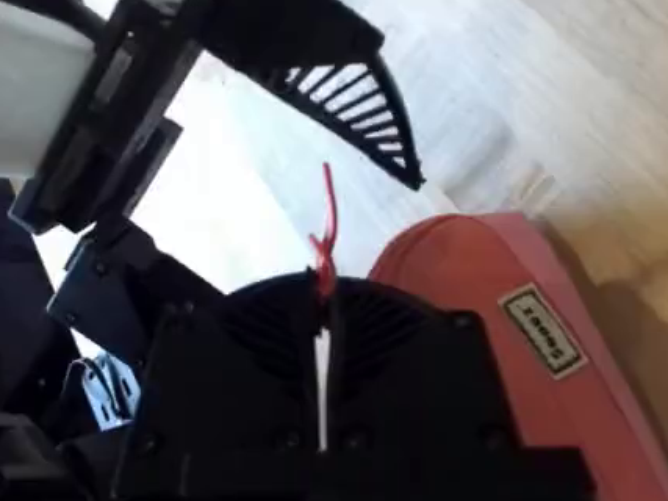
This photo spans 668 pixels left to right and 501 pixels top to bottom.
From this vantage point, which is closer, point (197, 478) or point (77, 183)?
point (197, 478)

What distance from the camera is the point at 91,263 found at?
23.7 centimetres

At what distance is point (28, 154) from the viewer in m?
0.194

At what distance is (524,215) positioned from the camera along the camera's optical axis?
25.9cm

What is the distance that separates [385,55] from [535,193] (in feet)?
0.394

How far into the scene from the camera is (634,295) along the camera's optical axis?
10.14 inches

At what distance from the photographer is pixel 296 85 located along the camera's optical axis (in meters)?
0.214

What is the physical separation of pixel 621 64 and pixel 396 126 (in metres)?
0.117

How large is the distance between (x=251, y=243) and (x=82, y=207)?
7.18 inches

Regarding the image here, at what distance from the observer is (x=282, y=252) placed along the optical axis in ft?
1.239

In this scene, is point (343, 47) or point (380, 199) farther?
point (380, 199)

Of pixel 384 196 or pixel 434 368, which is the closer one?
pixel 434 368

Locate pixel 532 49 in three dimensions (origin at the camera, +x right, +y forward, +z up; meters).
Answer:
(0.098, 0.283, 0.099)

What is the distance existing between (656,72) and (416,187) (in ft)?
0.390

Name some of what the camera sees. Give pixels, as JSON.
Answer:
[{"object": "zipper puller", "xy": [326, 263]}]

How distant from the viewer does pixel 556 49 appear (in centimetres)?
27.7

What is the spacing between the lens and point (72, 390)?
1.643ft

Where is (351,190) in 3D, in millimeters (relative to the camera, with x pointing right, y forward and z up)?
(10, 346, 37)
